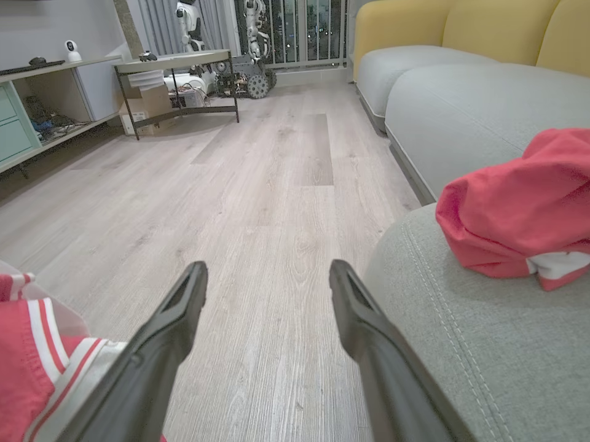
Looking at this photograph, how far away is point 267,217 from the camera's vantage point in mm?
1110

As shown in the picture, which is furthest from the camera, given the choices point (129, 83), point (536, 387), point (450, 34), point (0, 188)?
point (450, 34)

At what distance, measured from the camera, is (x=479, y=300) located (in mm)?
279

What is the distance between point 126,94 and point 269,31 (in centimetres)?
196.0

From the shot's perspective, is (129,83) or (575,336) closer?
(575,336)

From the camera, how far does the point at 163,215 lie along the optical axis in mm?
1162

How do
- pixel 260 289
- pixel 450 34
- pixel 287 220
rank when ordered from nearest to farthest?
pixel 260 289, pixel 287 220, pixel 450 34

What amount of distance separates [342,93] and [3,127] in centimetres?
261.5

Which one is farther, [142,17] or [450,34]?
[142,17]

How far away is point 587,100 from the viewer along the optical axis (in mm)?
762

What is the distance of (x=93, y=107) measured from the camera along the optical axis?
187.9cm

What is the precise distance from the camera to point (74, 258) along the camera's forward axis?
3.099 feet

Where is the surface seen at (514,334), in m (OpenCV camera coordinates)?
(0.166, 0.086, 0.247)

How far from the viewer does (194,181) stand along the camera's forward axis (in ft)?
4.68

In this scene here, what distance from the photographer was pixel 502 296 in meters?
0.28

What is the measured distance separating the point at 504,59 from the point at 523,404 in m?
1.96

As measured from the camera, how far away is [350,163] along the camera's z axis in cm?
149.0

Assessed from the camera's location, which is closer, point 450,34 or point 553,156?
point 553,156

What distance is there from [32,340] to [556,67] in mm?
1847

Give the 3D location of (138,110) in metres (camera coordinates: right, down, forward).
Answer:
(-1.105, -0.786, 2.074)

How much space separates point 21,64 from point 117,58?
24.18 inches

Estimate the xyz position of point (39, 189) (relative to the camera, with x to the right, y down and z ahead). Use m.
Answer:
(-1.324, -0.161, 1.459)

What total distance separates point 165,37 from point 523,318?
3721 mm
